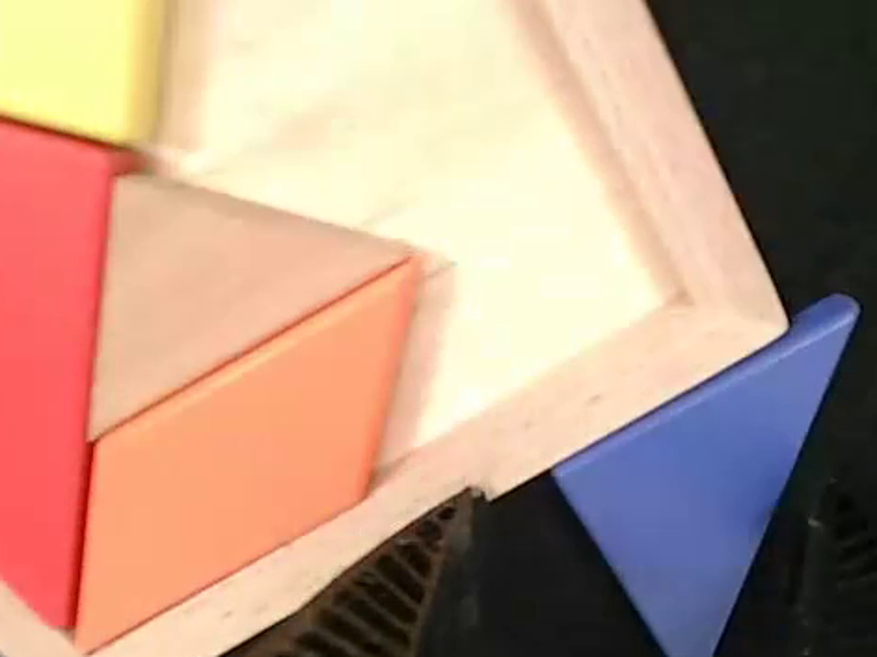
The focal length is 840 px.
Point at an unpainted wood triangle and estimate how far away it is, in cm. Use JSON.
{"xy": [216, 287], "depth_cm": 11.2}
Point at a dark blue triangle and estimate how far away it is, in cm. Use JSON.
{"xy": [701, 473], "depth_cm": 12.5}
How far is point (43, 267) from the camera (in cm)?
10.8
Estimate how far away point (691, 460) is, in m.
0.125
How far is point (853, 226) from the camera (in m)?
0.121
